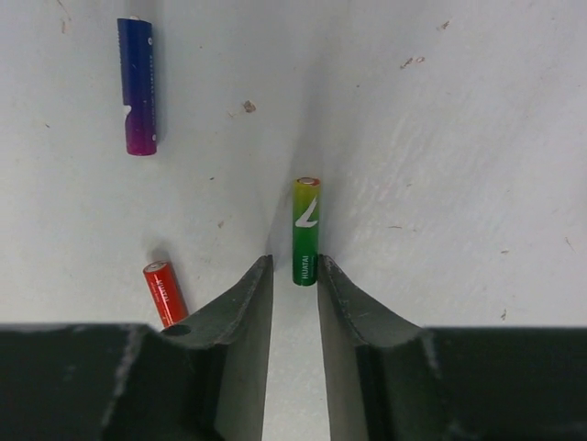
Question: If this photo were flipped top-to-bottom, which side of the green battery @ (306, 187) would the dark blue battery @ (135, 32) be on: left or right?
1: left
2: right
Answer: 1

Question: Which side of the green battery @ (306, 187), left or right from the camera's view, is nearer to the dark blue battery @ (135, 32) for a hand to reach in?
1: left
2: right
Answer: 1

